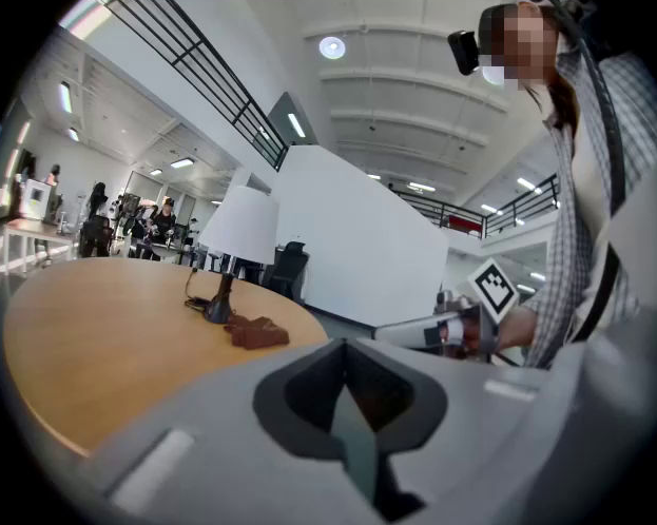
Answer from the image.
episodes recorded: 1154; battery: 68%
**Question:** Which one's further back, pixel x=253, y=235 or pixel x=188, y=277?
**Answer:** pixel x=188, y=277

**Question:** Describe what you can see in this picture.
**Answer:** A wide-angle view past a gripper shows a round wooden table with a white-shaded lamp and a crumpled brown cloth on it, while a person in a checked shirt stands at the right in a large white room.

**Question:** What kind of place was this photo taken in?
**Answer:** It was taken in a large, bright indoor workspace with a high white ceiling and railings on an upper level.

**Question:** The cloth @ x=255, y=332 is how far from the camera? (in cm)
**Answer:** 33.4

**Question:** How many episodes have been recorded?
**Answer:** 1154 episodes

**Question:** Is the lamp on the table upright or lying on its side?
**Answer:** Upright

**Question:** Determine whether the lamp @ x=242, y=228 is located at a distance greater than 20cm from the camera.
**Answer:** yes

